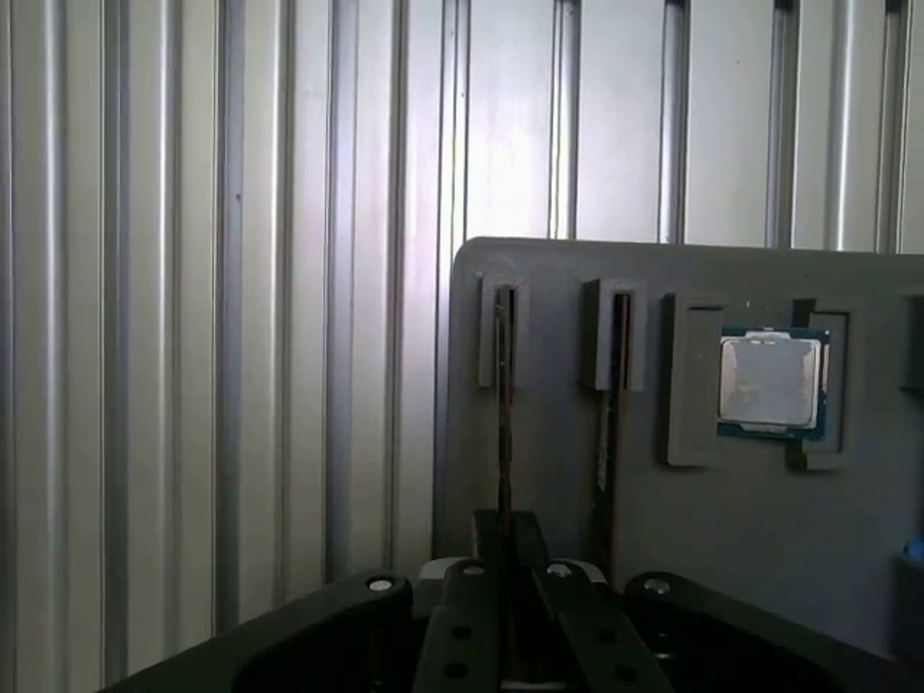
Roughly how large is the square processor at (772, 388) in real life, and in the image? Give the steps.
True size ≈ 3.7 cm
Opposite edges: (771, 437), (775, 328)
Size in pixels = sqrt((775 - 771)^2 + (437 - 328)^2) = 109 px
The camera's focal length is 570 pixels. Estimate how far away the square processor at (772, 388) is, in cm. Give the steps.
Distance = focal length * true size / size in pixels = 570 * 3.7 / 109 = 19.3 cm
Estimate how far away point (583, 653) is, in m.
0.083
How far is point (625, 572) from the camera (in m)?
0.199
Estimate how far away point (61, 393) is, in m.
0.203
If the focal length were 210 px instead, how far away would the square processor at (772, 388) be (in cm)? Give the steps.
Distance = focal length * true size / size in pixels = 210 * 3.7 / 109 = 7.1 cm
